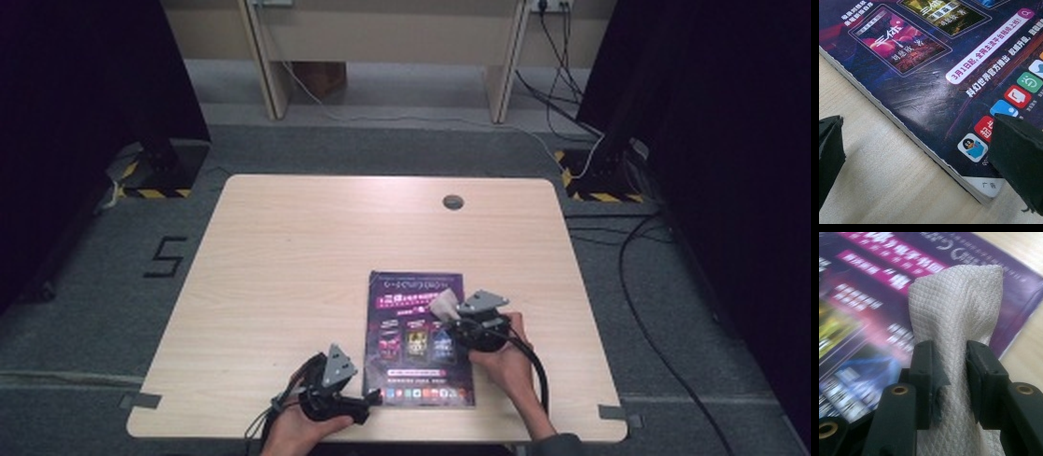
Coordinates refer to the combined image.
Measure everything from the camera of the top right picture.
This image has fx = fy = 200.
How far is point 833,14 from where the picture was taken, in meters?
about 0.143 meters
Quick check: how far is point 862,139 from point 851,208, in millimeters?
about 35 millimeters
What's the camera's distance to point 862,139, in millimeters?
about 109 millimeters
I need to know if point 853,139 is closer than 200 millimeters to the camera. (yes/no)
yes
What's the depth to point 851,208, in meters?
about 0.092 meters
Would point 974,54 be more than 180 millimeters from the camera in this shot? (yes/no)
no
